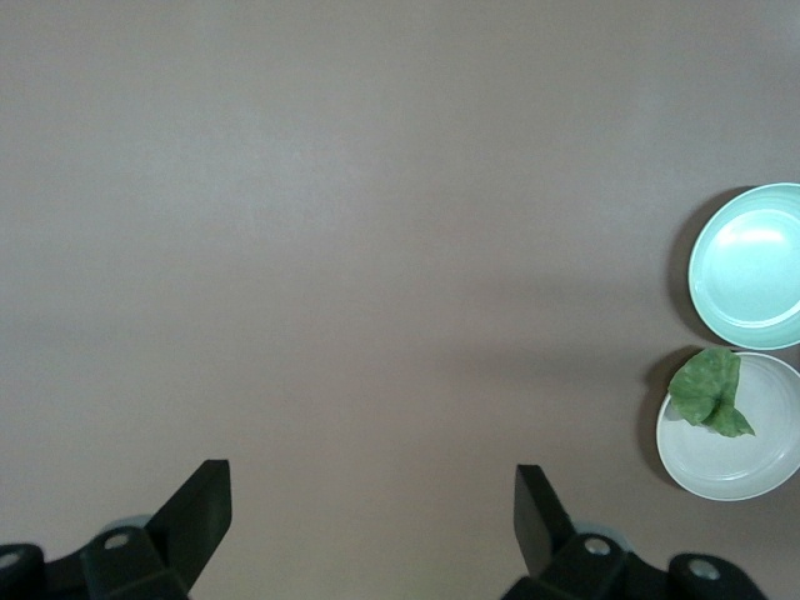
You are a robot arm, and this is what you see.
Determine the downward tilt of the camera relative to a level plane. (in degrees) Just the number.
81
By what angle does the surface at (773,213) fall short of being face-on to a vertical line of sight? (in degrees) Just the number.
4
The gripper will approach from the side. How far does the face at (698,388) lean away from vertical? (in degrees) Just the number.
81
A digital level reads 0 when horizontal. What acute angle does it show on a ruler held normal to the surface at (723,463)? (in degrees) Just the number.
88
